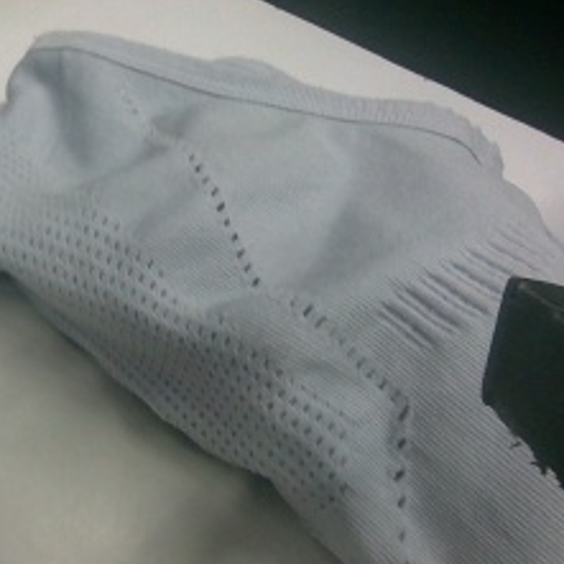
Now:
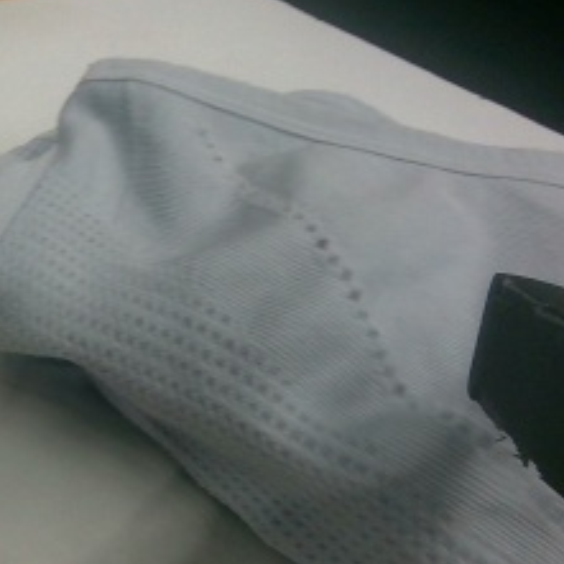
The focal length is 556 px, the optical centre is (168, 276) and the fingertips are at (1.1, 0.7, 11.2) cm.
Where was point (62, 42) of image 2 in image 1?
[32, 25]
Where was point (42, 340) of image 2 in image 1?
out of view
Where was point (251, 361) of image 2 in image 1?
[132, 256]
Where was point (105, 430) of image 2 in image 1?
[32, 335]
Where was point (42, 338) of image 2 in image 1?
out of view
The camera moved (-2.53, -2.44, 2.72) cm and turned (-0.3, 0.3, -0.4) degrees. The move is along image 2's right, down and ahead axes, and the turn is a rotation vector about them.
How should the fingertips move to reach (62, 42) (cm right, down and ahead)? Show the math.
Match in image 1: (32, 25)
Lens distortion: small
With the camera's turn undone = (32, 25) rotated by (0.3, -0.3, 0.4) degrees = (30, 20)
Parallax in x = 30 - 62 = -32 px
Pixels from centre = 30 - 168 = -138 px
Depth = (focal length * move right - pixels from centre * move ahead) / parallax = (556 * (-2.53) - (-138) * 2.72) / (-32) = (-1406.68 - (-375.36)) / (-32) = -1031.32 / (-32) = 32.2 cm
Right of the camera: about -6.2 cm
Down from the camera: about -13.7 cm
Offset = (right, down, depth) - fingertips = (-6.2, -13.7, 32.2) - (1.1, 0.7, 11.2) = (-7.3, -14.4, 21.0) cm
Is that point where the fingertips would close? no
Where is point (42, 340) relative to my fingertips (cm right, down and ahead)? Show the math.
Match in image 1: out of view, so can't triangulate
Estimated depth: about 11.0 cm
Right of the camera = (x - centre x) * depth / focal length = (42 - 168) * 11.0 / 556 = -2.5 cm
Down from the camera = (y - centre y) * depth / focal length = (340 - 276) * 11.0 / 556 = 1.3 cm
Offset = (right, down, depth) - fingertips = (-2.5, 1.3, 11.0) - (1.1, 0.7, 11.2) = (-3.6, 0.6, -0.2) cm
Is that point where the fingertips would close? maybe
